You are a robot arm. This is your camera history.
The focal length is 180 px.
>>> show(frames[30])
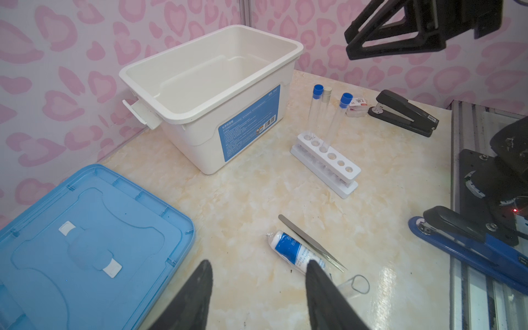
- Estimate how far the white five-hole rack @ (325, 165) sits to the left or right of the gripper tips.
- Roughly 14.4cm right for the white five-hole rack @ (325, 165).
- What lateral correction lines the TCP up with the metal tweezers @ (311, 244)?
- From here, 9.7cm right.
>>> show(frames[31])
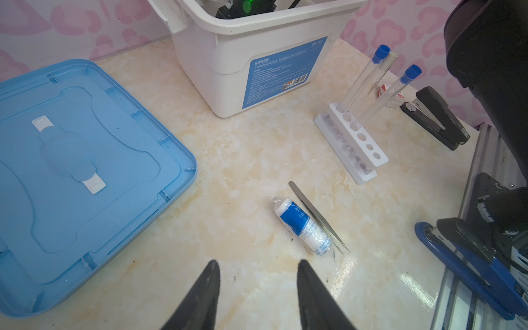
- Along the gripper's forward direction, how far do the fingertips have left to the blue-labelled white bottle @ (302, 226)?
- 13.4cm more.
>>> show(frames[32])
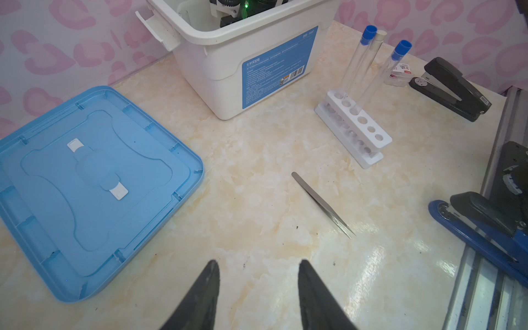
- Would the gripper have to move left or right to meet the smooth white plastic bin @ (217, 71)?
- For the smooth white plastic bin @ (217, 71), it's left.
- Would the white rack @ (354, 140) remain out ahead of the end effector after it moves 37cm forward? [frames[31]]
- nope
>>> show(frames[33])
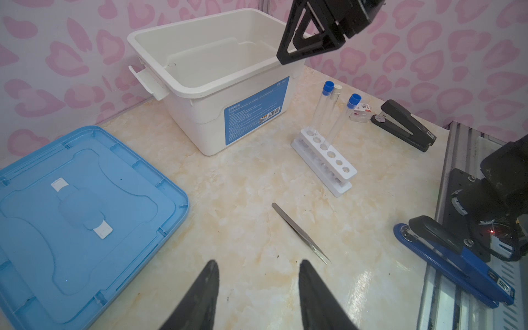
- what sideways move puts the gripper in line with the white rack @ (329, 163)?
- It comes to 14.9cm right.
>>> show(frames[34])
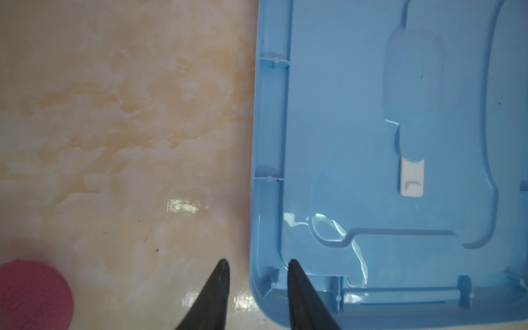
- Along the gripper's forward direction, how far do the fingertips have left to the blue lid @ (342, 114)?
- Approx. 7.4cm.
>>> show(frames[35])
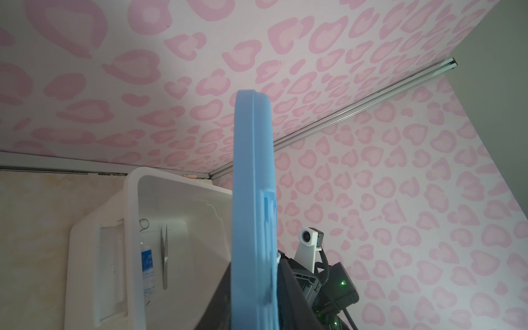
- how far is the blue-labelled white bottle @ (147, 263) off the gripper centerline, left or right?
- Roughly 21.3cm left for the blue-labelled white bottle @ (147, 263).
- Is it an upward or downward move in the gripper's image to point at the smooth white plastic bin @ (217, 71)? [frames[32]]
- Up in the wrist-cam view.
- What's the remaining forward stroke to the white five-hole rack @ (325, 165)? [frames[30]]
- 27.3cm ahead.
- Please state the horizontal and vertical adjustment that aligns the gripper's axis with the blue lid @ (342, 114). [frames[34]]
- Roughly 6.4cm right and 5.8cm up.
